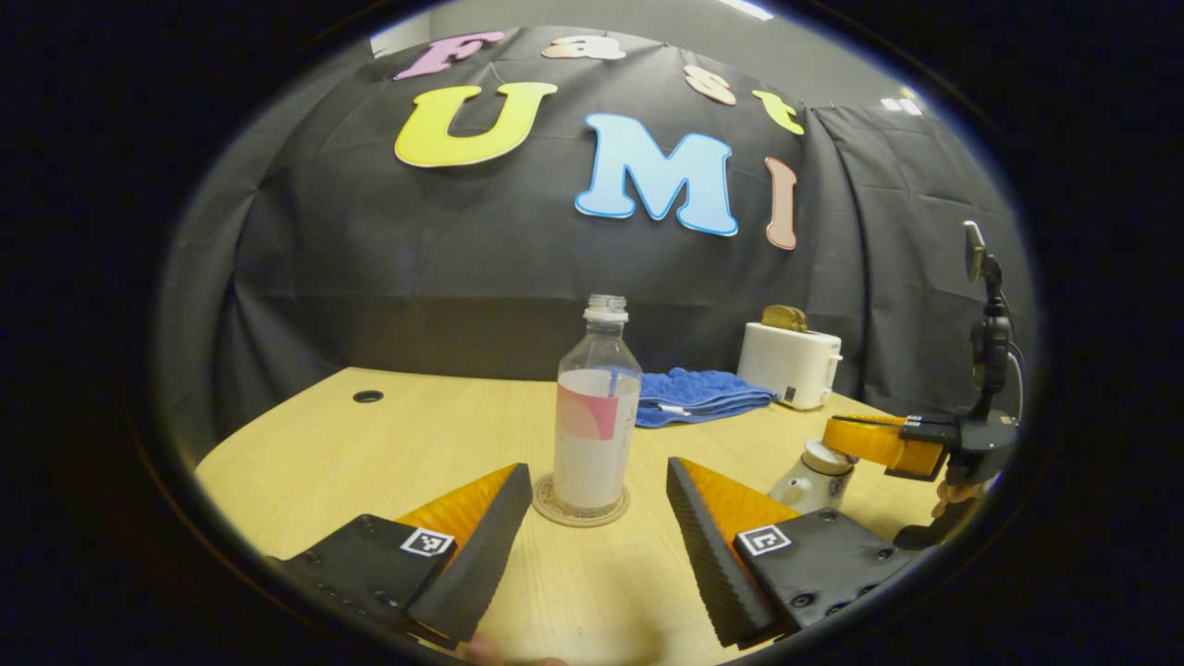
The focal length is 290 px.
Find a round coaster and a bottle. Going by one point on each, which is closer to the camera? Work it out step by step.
Round coaster: pixel (544, 502), depth ≈ 23.3 cm
Bottle: pixel (598, 396), depth ≈ 20.0 cm
Comparison: 20.0 < 23.3
Closer: bottle
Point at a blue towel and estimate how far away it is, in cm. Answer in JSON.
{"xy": [700, 396], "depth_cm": 49.7}
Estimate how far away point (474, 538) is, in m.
0.073
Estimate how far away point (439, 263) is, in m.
0.489
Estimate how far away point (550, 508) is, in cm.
22.6
